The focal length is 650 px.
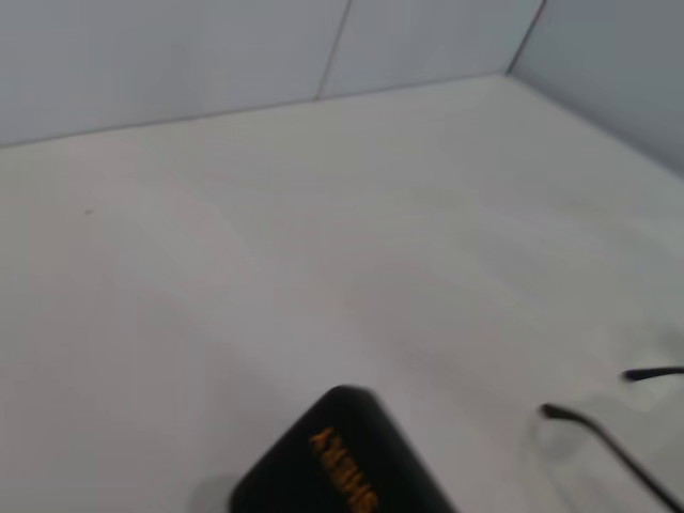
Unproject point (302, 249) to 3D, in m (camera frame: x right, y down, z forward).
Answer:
(-0.018, -0.006, 0.374)

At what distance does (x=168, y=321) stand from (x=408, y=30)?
40.9cm

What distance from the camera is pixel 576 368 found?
379 millimetres

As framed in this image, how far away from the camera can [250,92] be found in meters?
0.472

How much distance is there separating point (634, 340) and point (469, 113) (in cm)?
30.8

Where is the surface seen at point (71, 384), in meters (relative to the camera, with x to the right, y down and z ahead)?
(-0.103, 0.049, 0.256)

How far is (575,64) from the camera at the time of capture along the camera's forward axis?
78.6cm

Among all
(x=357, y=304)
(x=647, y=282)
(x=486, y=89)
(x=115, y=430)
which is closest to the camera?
(x=115, y=430)

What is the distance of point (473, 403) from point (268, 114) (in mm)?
271

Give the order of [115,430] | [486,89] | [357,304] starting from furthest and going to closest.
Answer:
[486,89]
[357,304]
[115,430]

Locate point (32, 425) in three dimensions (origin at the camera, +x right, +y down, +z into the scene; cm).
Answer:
(-11.0, 6.1, 23.9)

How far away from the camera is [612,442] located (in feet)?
1.125

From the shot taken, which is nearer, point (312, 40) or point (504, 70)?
point (312, 40)

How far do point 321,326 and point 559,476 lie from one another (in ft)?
0.438

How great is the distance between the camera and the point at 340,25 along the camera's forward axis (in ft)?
1.685

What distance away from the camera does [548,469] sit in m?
0.311

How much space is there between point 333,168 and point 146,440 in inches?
10.29

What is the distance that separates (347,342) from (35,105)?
8.03 inches

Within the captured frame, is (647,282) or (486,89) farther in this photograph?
(486,89)

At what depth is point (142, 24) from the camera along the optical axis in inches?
14.42

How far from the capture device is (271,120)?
48.7 cm

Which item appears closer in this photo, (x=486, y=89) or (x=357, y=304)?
(x=357, y=304)

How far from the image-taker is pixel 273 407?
0.922 feet
